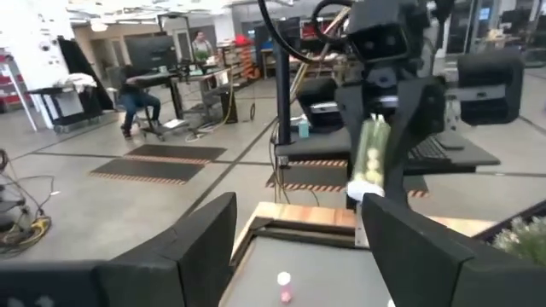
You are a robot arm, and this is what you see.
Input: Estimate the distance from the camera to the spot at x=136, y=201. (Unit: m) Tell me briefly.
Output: Close to 2.61 m.
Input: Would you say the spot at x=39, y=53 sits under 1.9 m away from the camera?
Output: no
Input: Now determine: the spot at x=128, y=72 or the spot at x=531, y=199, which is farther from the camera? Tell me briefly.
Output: I'd go with the spot at x=128, y=72.
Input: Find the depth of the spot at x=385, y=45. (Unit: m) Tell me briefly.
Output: The depth is 0.24 m.
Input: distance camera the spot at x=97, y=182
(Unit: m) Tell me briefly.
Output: About 3.04 m from the camera.
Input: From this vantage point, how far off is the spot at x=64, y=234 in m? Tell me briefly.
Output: It's 2.25 m away.
